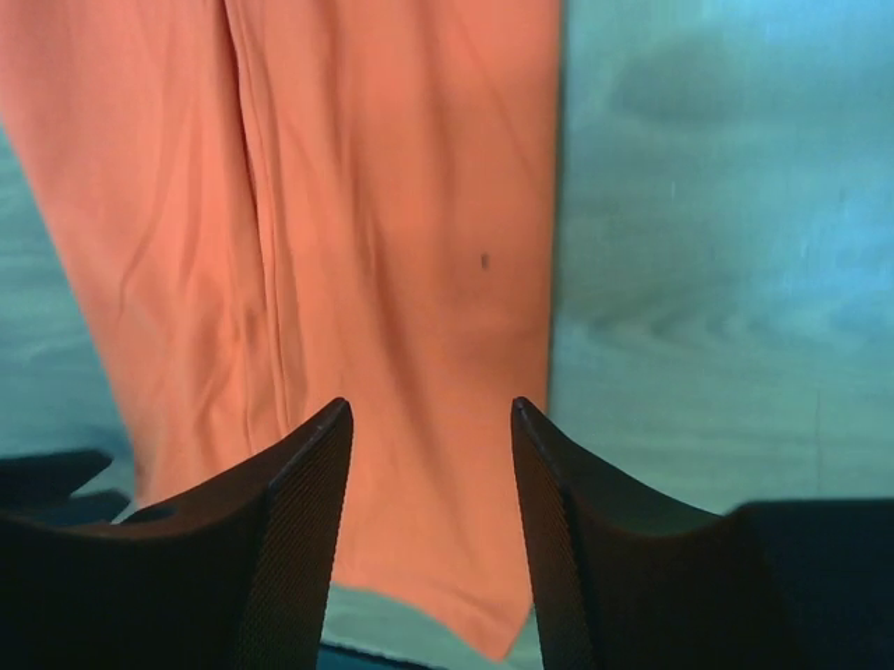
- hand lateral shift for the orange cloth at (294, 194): left: 5 cm
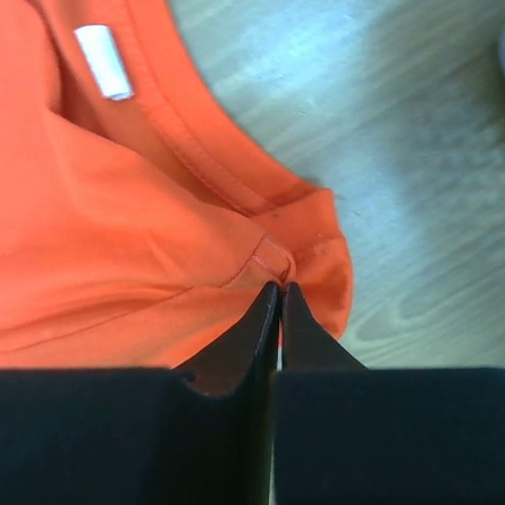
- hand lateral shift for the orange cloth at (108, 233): left: 7 cm
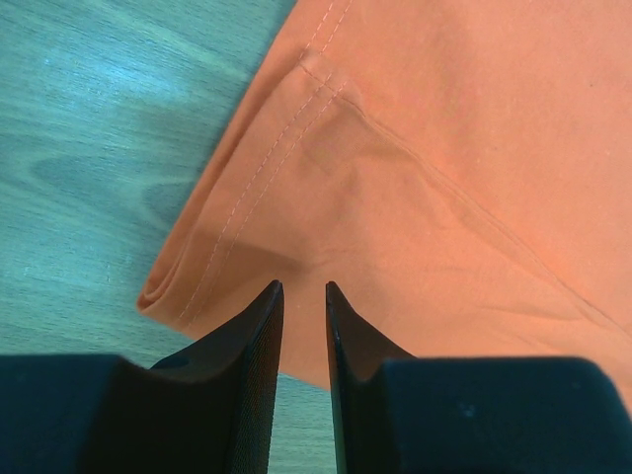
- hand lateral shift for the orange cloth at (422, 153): right: 5 cm
